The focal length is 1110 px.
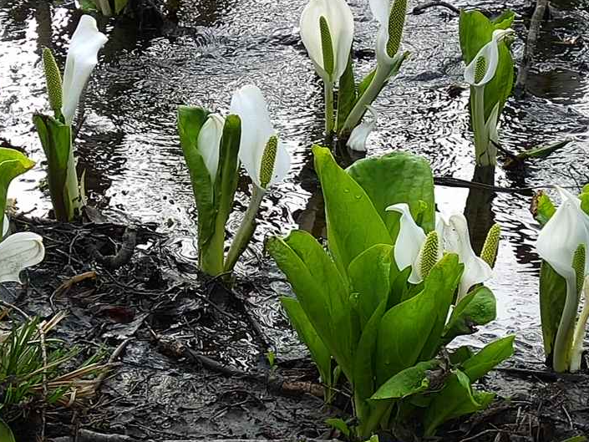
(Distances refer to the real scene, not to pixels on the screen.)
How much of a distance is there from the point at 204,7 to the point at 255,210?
231 cm

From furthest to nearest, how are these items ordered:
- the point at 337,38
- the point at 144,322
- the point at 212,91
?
the point at 212,91, the point at 337,38, the point at 144,322

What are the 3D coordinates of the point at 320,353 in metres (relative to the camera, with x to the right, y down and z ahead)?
(0.05, 0.27, 2.28)

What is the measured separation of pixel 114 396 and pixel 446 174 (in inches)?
59.1

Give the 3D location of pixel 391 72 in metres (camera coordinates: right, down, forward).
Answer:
(0.28, -0.44, 3.25)

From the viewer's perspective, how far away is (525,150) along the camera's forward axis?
3.63 m

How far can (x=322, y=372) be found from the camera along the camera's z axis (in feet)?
7.62

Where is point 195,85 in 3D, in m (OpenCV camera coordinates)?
(-0.36, -0.49, 4.02)

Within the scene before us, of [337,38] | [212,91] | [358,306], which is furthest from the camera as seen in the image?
[212,91]

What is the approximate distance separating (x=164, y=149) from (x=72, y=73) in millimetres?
912

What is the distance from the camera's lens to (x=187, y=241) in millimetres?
3055

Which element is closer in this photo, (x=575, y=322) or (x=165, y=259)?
(x=575, y=322)

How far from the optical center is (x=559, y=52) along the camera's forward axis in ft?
14.5

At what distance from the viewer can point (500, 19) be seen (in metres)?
3.39

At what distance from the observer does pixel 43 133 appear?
2.76 meters

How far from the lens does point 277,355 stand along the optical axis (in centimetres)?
257

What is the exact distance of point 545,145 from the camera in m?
3.66

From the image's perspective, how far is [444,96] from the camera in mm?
4020

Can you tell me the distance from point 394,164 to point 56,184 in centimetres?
102

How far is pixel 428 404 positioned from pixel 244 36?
2.61 meters

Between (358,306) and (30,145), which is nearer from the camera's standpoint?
(358,306)

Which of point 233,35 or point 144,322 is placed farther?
point 233,35

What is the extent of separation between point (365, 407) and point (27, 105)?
2.08 m
